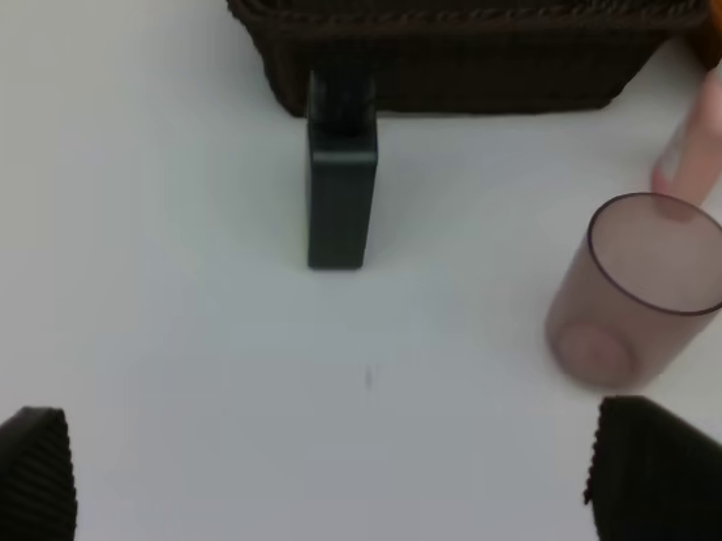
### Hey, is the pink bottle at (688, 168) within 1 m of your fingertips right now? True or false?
true

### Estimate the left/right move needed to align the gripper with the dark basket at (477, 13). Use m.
right by 0.095 m

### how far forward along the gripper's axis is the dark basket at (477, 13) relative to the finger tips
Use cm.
approximately 37.3 cm

